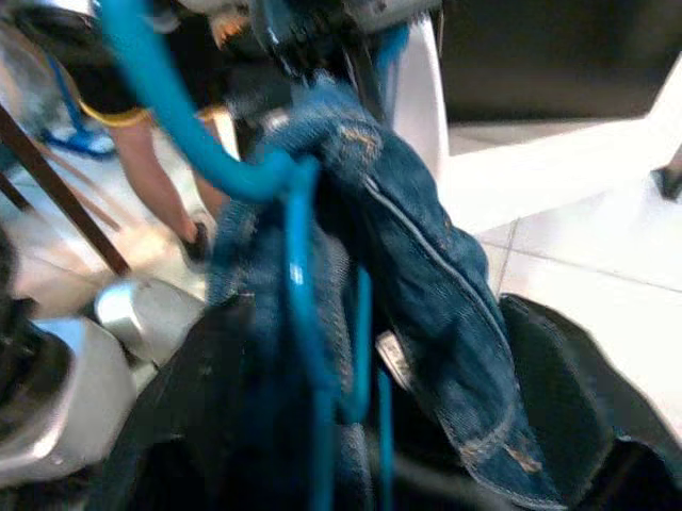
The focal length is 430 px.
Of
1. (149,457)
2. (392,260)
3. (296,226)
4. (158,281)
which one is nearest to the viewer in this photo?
(149,457)

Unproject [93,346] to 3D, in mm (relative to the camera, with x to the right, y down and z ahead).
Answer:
(-201, 80, 352)

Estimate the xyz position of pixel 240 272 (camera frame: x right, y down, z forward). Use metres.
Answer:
(-0.024, 0.006, 0.105)

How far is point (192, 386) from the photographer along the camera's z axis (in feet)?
0.242

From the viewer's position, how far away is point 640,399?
0.073 metres

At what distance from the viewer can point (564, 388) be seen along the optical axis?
0.079 m

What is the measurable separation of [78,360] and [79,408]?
38mm

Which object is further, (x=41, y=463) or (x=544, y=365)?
(x=41, y=463)

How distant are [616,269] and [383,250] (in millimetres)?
1080

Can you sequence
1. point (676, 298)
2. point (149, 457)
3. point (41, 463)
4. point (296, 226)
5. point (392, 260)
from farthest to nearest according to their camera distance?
point (676, 298), point (41, 463), point (392, 260), point (296, 226), point (149, 457)

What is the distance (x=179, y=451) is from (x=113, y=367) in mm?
347

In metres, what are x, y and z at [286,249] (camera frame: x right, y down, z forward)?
(-0.012, 0.000, 0.094)

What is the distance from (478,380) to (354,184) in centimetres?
6.4

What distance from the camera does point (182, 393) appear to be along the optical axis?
0.238ft

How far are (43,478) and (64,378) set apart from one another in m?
0.067

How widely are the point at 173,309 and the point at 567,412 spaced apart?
0.445m

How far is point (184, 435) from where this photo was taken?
0.219 ft

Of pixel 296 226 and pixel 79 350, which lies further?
pixel 79 350

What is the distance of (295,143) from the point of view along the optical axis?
9.4 centimetres

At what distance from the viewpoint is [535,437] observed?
90 mm

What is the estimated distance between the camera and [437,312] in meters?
0.124

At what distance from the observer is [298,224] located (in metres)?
0.092

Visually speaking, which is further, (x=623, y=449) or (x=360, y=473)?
(x=360, y=473)
